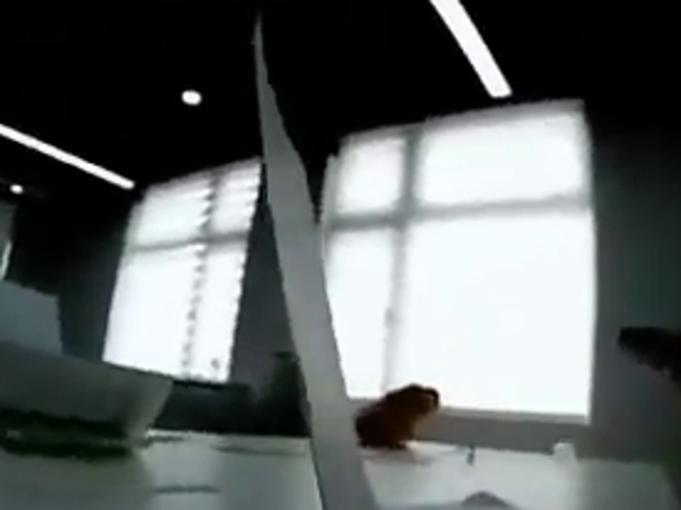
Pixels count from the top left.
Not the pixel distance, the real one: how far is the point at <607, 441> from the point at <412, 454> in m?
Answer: 1.18 meters.
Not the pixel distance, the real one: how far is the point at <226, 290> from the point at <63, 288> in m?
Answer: 2.82 meters.
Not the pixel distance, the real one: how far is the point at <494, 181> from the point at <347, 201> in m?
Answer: 0.98 meters.
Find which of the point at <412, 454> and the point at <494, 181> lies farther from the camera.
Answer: The point at <494, 181>.
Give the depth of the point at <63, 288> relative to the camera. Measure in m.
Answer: 5.34 meters.
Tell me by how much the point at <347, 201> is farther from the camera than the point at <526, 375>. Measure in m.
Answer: 1.01 meters.
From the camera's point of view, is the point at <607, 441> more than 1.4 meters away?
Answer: Yes.
